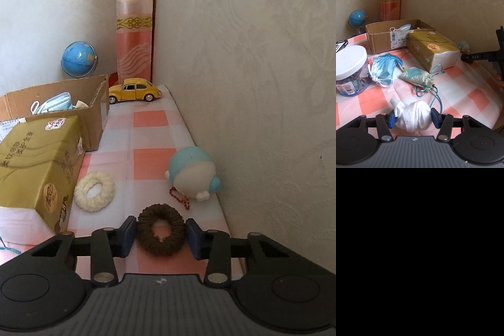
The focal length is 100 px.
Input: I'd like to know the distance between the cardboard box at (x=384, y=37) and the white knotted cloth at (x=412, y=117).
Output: 226 millimetres.
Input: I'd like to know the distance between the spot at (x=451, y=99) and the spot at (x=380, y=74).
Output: 156 millimetres.
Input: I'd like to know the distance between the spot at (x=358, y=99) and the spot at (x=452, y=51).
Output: 238 millimetres.
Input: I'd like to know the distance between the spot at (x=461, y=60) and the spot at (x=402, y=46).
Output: 206 millimetres.
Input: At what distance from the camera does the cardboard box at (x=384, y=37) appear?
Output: 235 millimetres.
